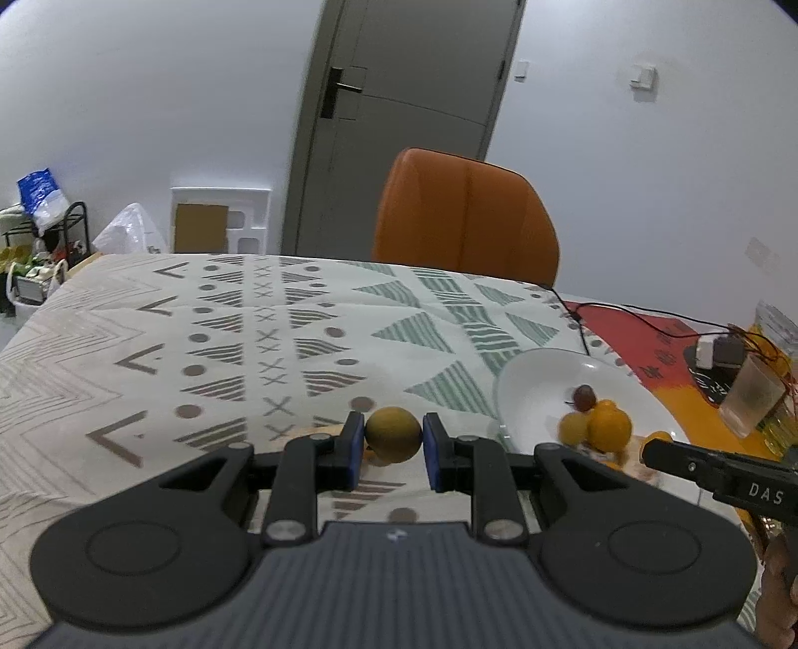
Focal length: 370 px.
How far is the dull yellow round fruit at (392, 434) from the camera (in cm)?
14.0
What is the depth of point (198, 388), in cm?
23.7
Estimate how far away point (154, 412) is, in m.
0.205
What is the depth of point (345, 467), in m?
0.095
